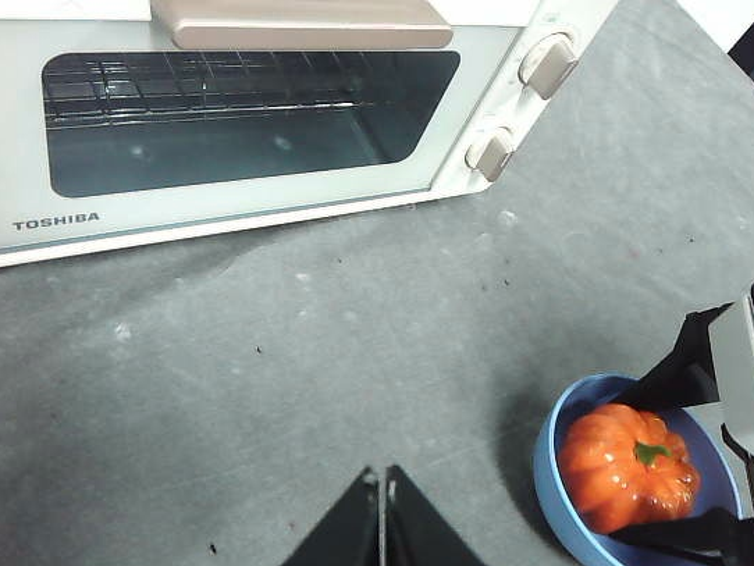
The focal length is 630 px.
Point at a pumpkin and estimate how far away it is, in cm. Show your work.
Location: (628, 472)
Edges: (598, 406), (650, 520)
Span in pixels = sqrt((650 - 598)**2 + (520 - 406)**2) = 125 px
True span ~ 7.3 cm
Distance = focal length * true span / span in pixels = 630 * 7.3 / 125 = 36.8 cm
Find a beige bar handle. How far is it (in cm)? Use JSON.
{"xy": [201, 24], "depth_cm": 23.8}
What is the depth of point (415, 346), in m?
0.441
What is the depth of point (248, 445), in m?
0.361
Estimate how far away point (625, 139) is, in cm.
68.8
